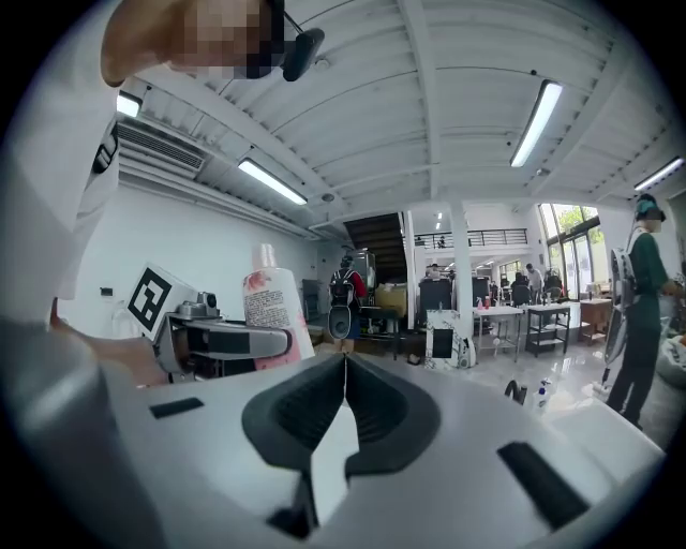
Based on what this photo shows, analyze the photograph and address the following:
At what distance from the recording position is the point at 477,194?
2242 mm

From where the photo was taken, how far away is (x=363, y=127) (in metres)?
1.463

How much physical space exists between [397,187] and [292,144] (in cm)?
188.5

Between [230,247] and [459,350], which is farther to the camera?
[230,247]

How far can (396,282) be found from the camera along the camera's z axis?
376.9cm

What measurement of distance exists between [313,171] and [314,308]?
342.7cm

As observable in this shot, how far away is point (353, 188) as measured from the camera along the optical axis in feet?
8.947

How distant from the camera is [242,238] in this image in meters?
2.920

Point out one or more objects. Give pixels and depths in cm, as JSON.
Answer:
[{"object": "bottle", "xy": [273, 306], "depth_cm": 15.7}]

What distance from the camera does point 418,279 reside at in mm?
3757

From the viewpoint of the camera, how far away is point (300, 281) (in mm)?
4425

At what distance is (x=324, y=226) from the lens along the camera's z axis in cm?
411.2

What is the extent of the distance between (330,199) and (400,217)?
1.809 meters

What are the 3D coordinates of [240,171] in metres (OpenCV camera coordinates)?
(-1.637, -1.615, 2.004)

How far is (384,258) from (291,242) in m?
2.591

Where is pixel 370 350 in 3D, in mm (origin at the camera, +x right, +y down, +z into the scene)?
(469, 1457, 2965)

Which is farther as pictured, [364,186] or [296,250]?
[296,250]
